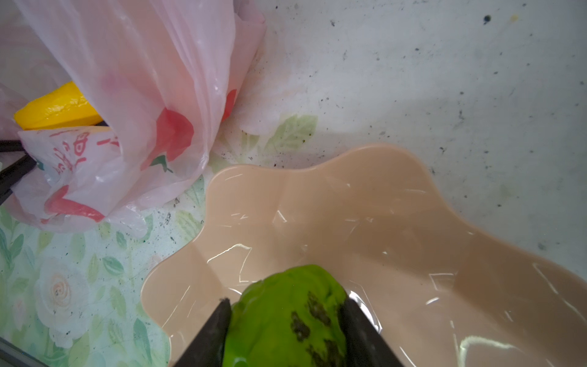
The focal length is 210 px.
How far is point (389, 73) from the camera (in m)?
0.166
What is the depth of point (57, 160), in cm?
16.0
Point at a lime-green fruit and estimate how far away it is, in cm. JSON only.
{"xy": [284, 330], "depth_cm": 6.9}
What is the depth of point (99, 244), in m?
0.255
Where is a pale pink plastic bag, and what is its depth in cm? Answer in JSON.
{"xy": [156, 59], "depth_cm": 11.2}
